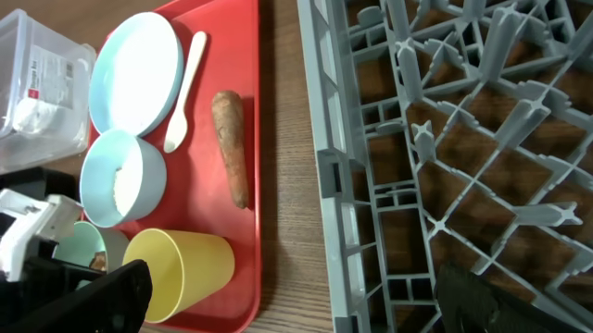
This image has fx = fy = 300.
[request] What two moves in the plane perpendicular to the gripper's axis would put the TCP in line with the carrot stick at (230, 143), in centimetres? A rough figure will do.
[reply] left by 7cm / down by 4cm
